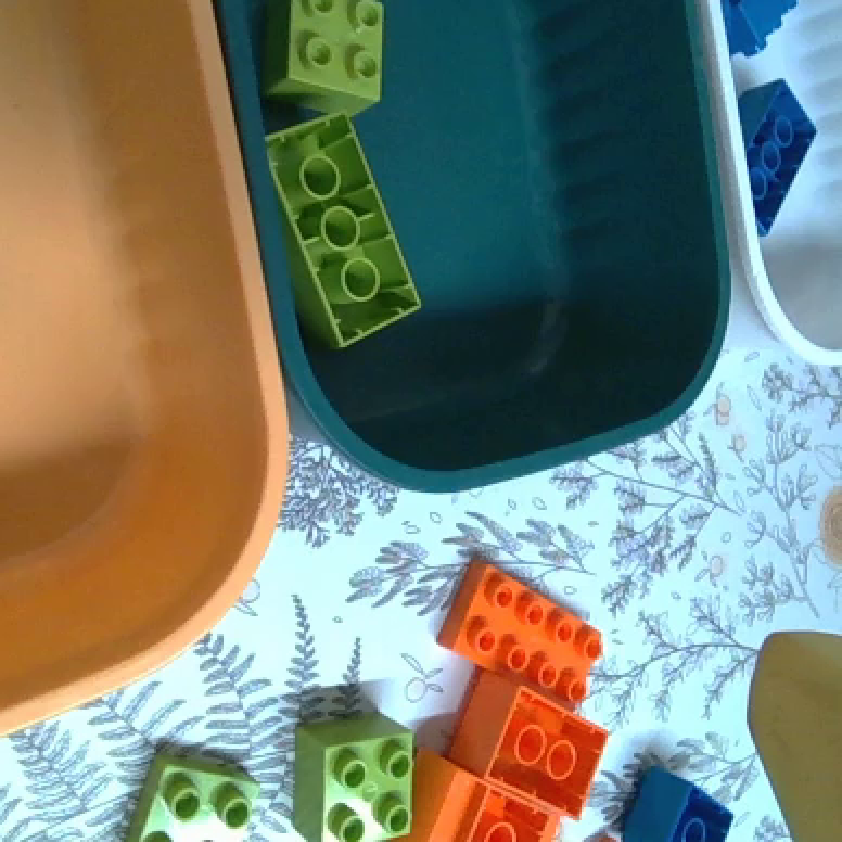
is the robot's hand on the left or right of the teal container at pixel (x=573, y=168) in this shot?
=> Left.
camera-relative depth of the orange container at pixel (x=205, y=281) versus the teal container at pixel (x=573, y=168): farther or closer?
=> Closer.
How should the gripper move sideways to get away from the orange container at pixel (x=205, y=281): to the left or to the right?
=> Right.
